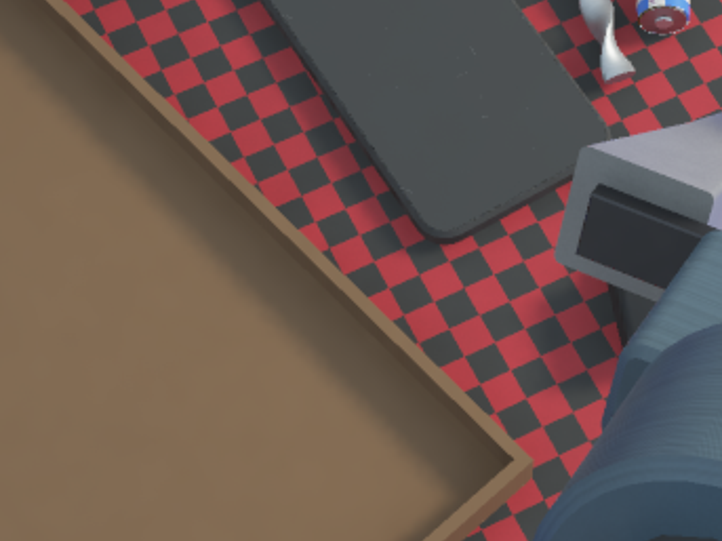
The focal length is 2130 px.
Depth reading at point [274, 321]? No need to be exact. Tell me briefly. Depth: 70 centimetres.
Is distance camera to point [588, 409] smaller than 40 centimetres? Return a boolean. false
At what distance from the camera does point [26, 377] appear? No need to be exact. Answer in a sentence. Its depth is about 69 centimetres.
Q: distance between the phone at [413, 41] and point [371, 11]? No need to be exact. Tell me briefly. Around 2 centimetres, point to point.
